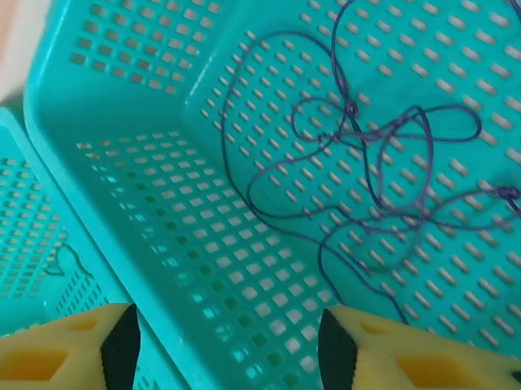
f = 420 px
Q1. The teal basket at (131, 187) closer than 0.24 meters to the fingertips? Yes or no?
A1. Yes.

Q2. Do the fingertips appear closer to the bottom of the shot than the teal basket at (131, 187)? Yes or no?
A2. Yes.

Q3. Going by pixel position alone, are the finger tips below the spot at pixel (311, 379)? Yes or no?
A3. No.

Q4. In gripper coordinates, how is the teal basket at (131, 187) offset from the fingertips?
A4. 0.055 meters to the left; 0.040 meters down; 0.139 meters forward.

